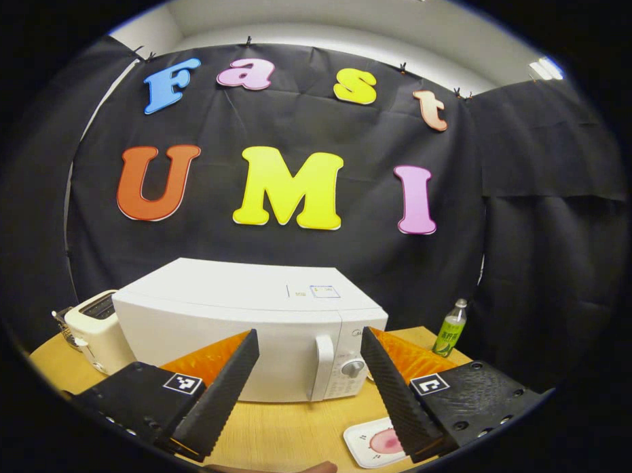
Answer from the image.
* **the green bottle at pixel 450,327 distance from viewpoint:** 16 in
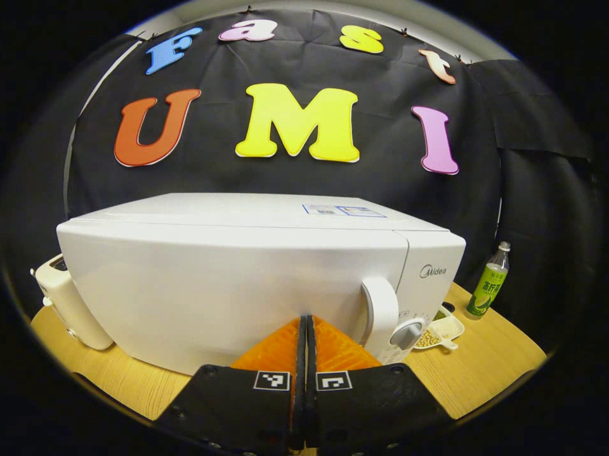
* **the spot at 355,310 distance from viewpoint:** 5 in
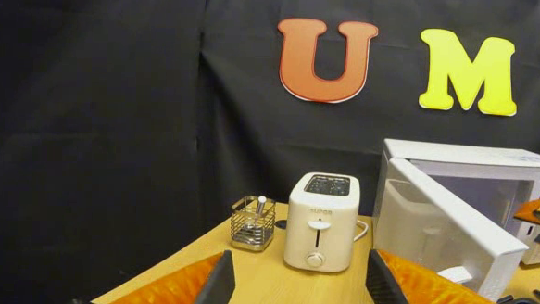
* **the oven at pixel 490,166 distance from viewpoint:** 15 in
